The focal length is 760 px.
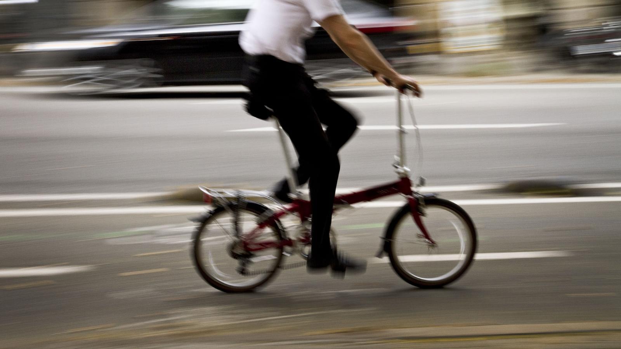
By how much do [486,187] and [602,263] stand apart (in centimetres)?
183

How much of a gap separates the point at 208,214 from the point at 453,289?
56.6 inches

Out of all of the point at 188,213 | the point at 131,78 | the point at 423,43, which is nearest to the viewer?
the point at 188,213

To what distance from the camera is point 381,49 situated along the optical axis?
36.3 ft

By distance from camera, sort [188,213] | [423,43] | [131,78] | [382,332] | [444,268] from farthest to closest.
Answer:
[423,43]
[131,78]
[188,213]
[444,268]
[382,332]

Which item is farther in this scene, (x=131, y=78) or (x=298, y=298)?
(x=131, y=78)

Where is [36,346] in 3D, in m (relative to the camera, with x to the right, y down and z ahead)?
(-1.29, 0.81, 3.56)

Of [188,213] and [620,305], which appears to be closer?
[620,305]

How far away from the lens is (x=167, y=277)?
4508 millimetres

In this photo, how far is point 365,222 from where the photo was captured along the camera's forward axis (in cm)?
553

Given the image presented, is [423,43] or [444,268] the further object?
[423,43]

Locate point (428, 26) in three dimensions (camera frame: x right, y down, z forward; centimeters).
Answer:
(242, -304, 1558)

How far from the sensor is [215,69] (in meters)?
10.7

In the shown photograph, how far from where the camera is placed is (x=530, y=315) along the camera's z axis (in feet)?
12.7

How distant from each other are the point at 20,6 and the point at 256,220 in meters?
12.8

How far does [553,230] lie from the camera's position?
530 centimetres

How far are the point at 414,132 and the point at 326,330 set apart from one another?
492 centimetres

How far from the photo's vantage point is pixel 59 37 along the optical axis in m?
14.4

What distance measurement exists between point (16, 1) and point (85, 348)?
43.6 feet

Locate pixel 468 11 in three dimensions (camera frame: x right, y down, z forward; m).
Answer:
(3.19, -3.29, 15.32)

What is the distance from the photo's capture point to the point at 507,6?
15344 mm

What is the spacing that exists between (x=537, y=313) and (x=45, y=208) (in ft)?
12.7

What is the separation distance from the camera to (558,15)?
15.1 m
